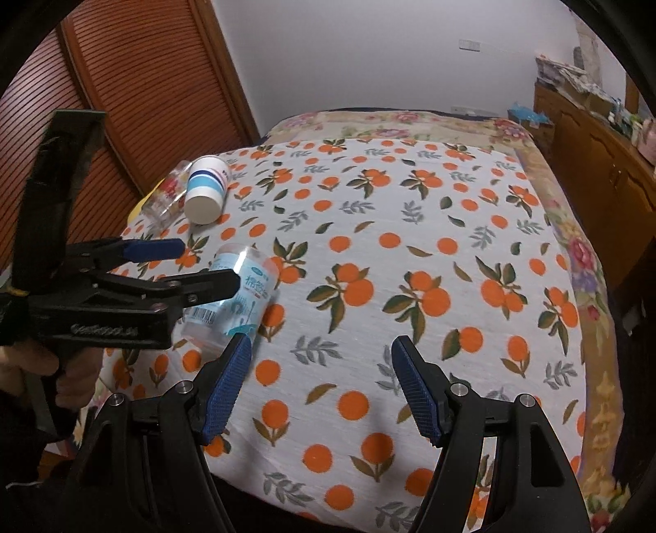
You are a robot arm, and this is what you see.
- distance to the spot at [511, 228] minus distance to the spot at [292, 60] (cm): -137
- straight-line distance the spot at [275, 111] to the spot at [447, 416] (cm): 261
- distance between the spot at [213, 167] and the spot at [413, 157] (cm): 29
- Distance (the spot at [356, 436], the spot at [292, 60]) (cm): 242
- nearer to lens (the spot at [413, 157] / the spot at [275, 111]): spot at [413, 157]
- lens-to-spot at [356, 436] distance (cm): 14
